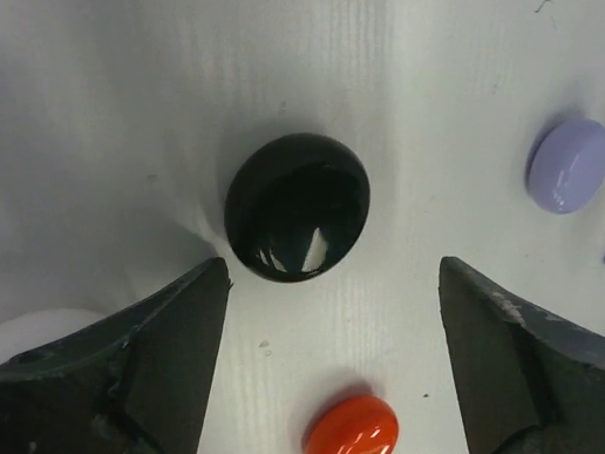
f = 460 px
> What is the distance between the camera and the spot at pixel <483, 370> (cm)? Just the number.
9.5
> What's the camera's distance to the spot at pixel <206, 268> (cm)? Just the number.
13.5
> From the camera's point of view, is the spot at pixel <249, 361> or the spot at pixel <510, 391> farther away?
spot at pixel <249, 361>
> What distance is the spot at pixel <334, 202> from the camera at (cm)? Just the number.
14.3
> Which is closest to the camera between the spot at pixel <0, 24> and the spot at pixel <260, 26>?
spot at pixel <0, 24>
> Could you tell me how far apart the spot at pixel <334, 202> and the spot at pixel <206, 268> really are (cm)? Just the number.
4.3
